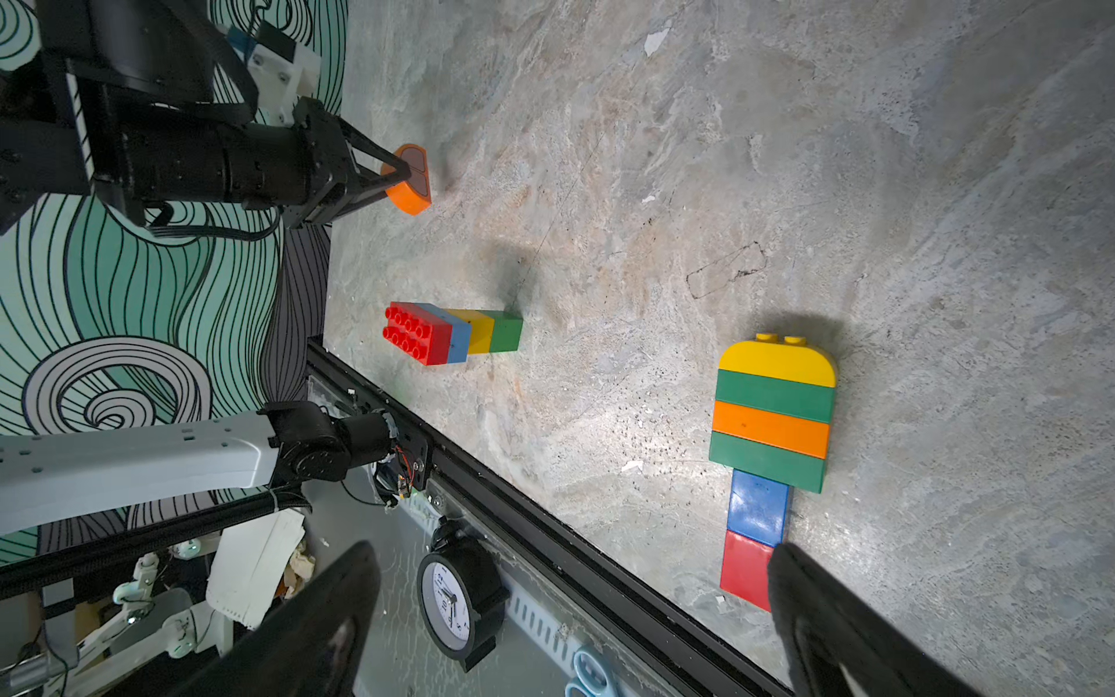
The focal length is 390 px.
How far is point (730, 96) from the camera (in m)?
0.27
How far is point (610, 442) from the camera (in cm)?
34.1
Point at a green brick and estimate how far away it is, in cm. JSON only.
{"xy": [776, 395], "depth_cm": 23.5}
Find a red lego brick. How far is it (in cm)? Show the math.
Pixel: (420, 332)
Edge pixels: (407, 353), (428, 312)
Span in the image = √((428 − 407)² + (353 − 312)²) = 46 px
Physical span ≈ 3.5 cm
Depth = focal length × physical span ÷ span in the image = 390 × 3.5 ÷ 46 = 29.7 cm
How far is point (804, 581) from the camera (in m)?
0.09
